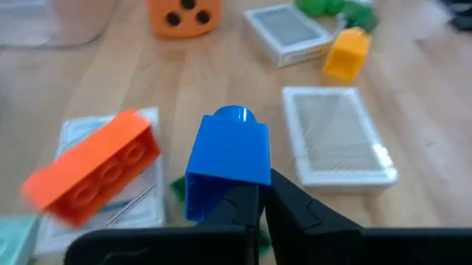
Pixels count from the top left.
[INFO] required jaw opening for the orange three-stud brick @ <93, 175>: 4 cm
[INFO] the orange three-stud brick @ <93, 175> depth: 12 cm
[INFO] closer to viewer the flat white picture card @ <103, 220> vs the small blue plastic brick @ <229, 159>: The small blue plastic brick
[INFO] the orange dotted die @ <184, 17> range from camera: 25 cm
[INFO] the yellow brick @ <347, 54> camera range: 22 cm
